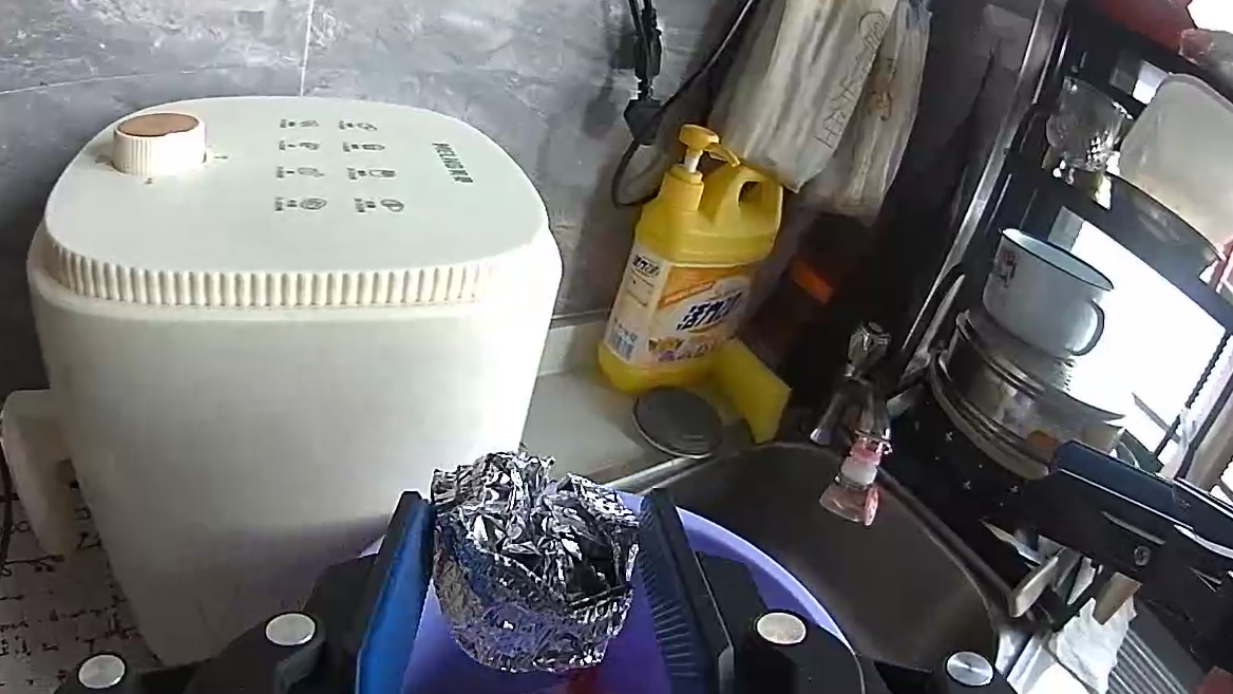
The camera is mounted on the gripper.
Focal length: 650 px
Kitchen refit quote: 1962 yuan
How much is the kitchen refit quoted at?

1962 yuan

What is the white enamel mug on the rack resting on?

Stacked metal pots or pans

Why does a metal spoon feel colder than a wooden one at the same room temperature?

Metal conducts heat away from your hand faster than wood does.

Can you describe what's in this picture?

A gripper holds crumpled foil above a purple container in a kitchen, with a cream appliance on the left and a sink and dish rack on the right.

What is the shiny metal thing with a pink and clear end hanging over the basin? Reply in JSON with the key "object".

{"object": "faucet"}

